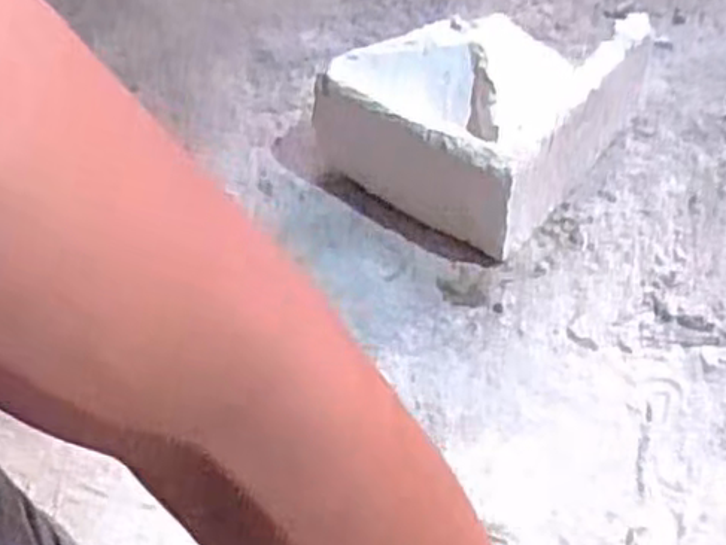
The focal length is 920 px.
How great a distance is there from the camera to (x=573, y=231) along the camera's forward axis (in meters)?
0.702

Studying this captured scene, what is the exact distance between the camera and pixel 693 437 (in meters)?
0.597

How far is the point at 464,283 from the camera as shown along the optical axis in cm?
67.4

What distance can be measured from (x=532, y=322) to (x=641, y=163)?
7.21 inches

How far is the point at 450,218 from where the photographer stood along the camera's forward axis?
2.395ft

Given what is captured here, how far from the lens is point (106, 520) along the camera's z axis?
0.573m

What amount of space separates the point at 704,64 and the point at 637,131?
10.5 cm

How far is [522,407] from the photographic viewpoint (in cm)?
61.2

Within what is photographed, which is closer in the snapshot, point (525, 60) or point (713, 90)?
point (525, 60)

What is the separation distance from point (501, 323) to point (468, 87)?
0.583 feet

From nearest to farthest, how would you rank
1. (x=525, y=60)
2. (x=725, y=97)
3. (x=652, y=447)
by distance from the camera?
(x=652, y=447)
(x=525, y=60)
(x=725, y=97)

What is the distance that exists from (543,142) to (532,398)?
6.71 inches

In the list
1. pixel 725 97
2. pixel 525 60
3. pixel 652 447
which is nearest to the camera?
pixel 652 447

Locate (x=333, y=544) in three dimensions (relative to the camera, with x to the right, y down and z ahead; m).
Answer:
(-0.007, 0.065, 0.223)

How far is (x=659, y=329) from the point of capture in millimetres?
647

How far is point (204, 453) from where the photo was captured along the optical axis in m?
0.204

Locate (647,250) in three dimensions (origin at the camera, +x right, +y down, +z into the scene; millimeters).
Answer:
(211, -16, 691)

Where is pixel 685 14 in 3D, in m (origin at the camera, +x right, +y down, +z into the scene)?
(0.291, -0.234, 0.838)

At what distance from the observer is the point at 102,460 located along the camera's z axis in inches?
23.11

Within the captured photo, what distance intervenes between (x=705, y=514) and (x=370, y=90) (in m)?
0.352

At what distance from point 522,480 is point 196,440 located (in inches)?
16.50

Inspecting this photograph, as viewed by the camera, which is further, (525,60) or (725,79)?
(725,79)

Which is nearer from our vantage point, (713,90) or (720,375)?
(720,375)
